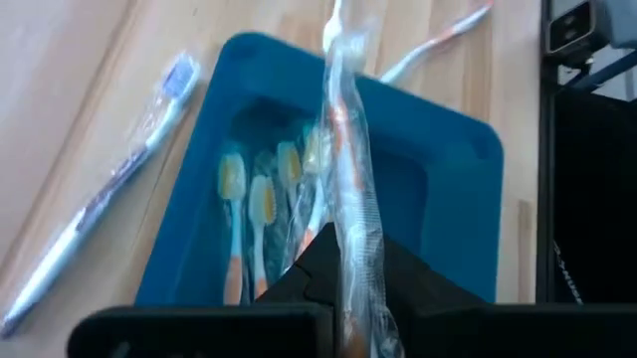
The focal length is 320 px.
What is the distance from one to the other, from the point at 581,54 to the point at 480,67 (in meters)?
0.120

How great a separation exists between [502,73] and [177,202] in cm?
32.3

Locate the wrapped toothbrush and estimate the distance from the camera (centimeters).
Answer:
(350, 261), 8.4 centimeters

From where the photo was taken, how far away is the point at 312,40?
0.848 feet

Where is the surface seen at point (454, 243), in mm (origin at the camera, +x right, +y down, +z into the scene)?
(89, 41, 215)

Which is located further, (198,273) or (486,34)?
(486,34)

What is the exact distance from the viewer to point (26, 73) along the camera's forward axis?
0.625ft

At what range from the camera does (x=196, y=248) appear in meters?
0.199

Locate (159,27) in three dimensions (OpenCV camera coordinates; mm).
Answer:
(-112, -107, 221)

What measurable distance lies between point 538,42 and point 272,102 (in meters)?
0.321

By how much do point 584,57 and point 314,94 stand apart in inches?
12.59

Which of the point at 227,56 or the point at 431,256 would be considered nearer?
the point at 227,56

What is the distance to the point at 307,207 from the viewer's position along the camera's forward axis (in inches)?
8.15

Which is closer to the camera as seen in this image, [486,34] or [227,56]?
[227,56]

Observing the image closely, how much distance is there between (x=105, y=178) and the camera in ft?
0.634

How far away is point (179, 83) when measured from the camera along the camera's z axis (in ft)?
0.699

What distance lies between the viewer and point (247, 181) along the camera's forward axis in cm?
20.6

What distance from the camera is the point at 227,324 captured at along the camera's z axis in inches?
1.39
